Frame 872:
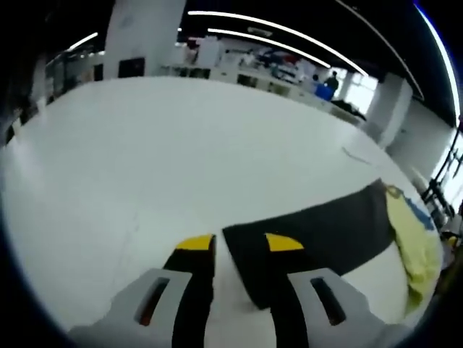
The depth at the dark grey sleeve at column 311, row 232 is 0.15 meters.
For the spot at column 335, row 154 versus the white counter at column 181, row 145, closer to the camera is the white counter at column 181, row 145.
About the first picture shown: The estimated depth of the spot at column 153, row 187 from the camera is 0.16 meters.
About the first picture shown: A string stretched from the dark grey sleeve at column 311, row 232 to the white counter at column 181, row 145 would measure 0.22 meters.
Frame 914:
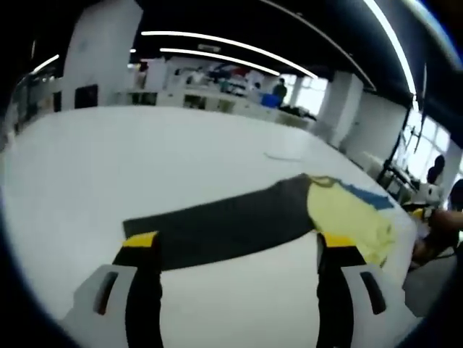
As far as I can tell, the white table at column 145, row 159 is 0.32 meters from the camera.
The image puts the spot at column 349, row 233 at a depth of 0.25 meters.
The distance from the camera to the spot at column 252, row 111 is 2.29 meters.
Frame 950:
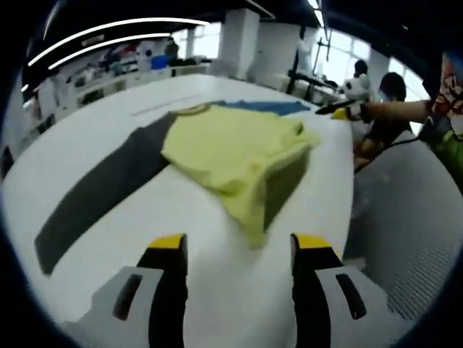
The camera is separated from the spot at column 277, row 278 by 0.12 meters.
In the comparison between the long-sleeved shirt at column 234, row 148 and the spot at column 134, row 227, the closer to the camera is the spot at column 134, row 227.
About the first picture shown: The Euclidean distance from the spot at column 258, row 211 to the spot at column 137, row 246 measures 0.13 meters.
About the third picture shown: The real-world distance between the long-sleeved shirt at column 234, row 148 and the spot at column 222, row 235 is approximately 0.16 meters.
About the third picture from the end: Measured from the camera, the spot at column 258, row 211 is 0.17 meters away.
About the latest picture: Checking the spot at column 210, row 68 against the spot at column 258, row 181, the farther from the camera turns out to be the spot at column 210, row 68.
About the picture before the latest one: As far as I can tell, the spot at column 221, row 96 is 2.37 meters from the camera.
